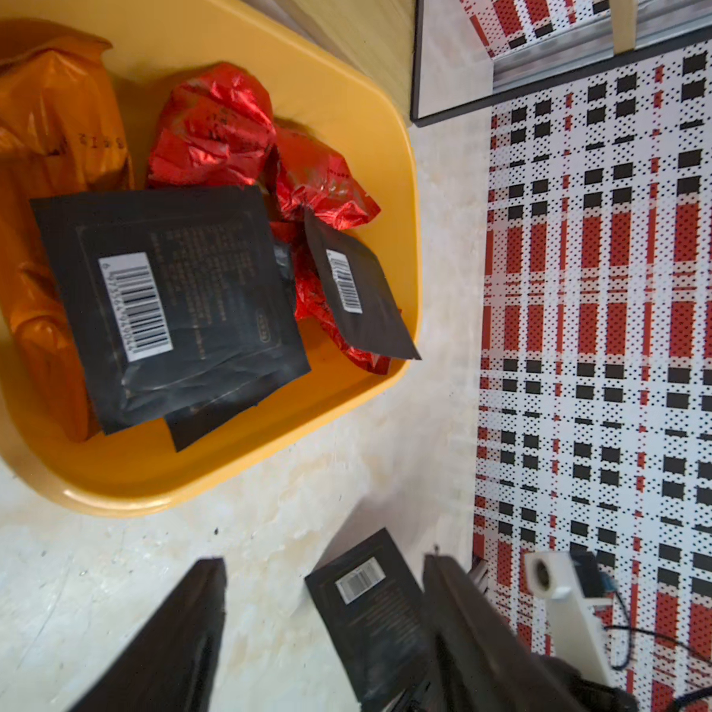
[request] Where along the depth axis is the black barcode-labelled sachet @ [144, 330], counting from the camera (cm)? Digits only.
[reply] 14.9
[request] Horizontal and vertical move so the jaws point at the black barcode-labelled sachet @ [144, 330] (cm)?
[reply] 6.6 to the left, then 2.8 up
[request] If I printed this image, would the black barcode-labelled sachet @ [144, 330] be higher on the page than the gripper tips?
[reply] yes
